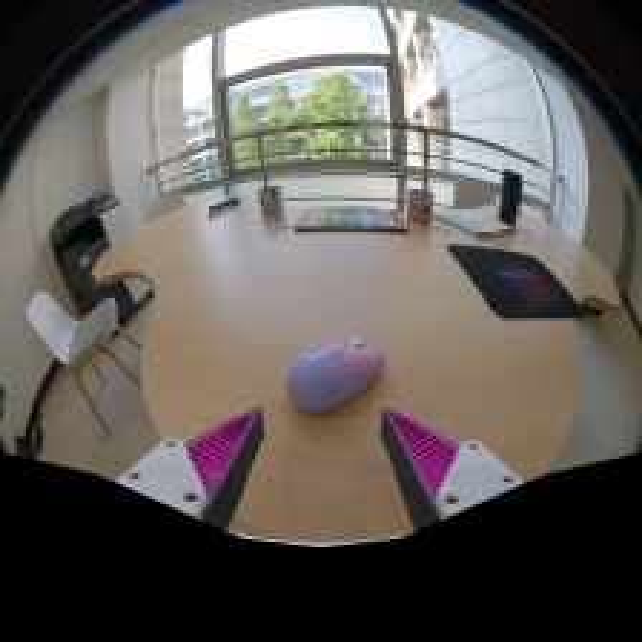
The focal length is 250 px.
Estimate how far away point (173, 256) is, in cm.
55.9
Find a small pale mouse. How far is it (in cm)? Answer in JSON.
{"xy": [336, 368], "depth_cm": 22.2}
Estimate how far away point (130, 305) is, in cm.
164.4
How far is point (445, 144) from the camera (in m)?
1.386
